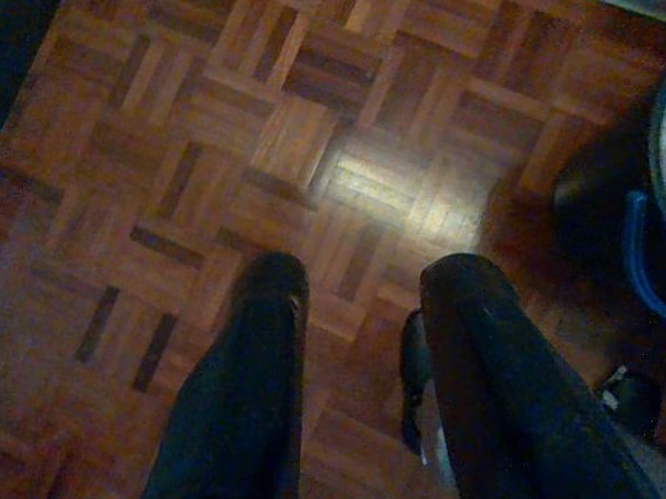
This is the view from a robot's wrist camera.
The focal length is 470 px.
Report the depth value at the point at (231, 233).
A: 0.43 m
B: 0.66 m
B
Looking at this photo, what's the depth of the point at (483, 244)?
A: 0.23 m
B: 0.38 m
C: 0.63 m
C
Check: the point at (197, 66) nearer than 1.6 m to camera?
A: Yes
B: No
A
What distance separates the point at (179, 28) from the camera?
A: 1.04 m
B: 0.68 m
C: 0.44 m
B
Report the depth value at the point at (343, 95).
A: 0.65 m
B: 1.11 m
A
